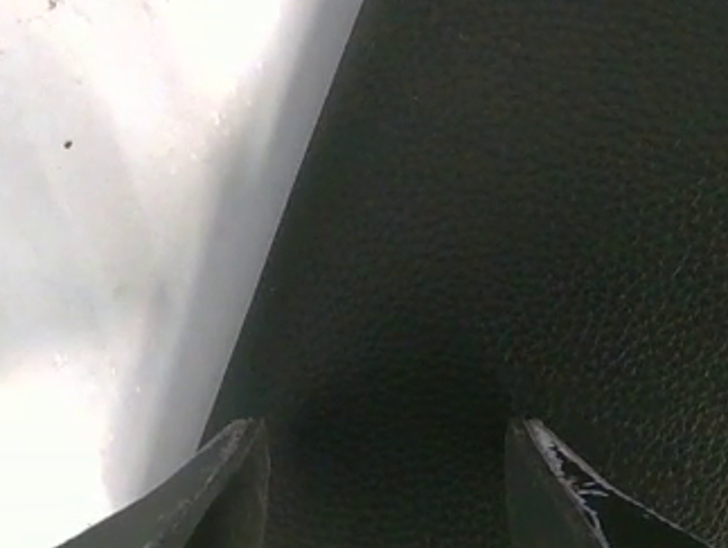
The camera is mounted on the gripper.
Operator: Measure the case seen at <679, 111> to the spot at pixel <91, 389>, straight line. I need it in centimeters.
Robot: 11.8 cm
Operator: Please report the distance between the lens and the case seen at <679, 111>. I need it in centimeters.
Robot: 14.6 cm
Operator: How much distance separates the camera from the spot at pixel <91, 389>, in centimeters?
Robot: 16.9 cm
Operator: Calculate the distance from the spot at pixel <496, 107> to the spot at pixel <697, 364>. I need it in centimeters.
Robot: 5.6 cm
